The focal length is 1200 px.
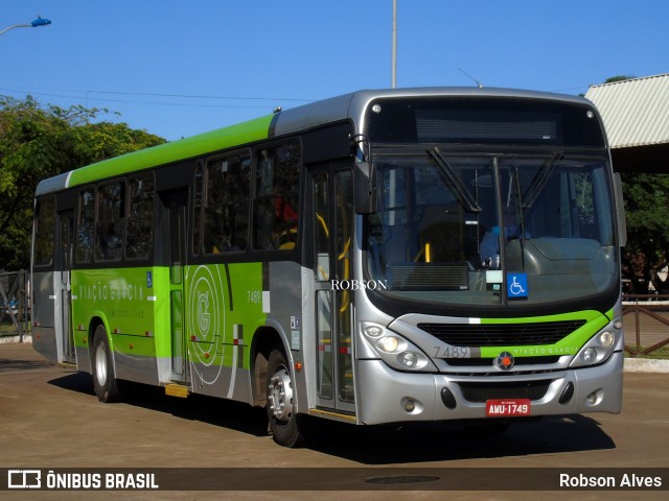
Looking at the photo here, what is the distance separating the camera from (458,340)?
10.4 m

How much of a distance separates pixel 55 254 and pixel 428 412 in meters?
10.8

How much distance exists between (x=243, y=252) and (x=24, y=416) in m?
4.54

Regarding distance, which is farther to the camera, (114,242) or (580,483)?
(114,242)

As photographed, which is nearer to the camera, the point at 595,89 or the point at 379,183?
the point at 379,183

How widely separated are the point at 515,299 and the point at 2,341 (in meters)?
26.2

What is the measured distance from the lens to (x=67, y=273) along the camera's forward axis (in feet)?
62.4

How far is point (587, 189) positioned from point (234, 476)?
4.21 m

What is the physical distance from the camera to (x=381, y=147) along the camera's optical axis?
1055 cm

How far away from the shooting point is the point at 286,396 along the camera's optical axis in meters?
11.9

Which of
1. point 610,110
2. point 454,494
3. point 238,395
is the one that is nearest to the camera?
point 454,494

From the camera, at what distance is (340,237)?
1095 centimetres

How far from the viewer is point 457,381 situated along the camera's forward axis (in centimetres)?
1041

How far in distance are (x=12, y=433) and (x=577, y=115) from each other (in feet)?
24.2

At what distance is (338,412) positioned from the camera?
10914 millimetres

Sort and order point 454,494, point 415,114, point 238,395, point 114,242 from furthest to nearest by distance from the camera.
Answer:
point 114,242, point 238,395, point 415,114, point 454,494

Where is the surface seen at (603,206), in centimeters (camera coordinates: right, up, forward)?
(253, 42, 1125)

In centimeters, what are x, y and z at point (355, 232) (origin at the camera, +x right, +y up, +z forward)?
(19, 16, 1051)

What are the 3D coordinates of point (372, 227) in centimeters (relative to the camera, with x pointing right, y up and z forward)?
(34, 21, 1051)

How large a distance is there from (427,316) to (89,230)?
8.96 meters

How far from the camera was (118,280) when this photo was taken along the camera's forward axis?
662 inches

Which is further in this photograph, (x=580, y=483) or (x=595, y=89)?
(x=595, y=89)

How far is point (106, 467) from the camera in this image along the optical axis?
11.1 metres
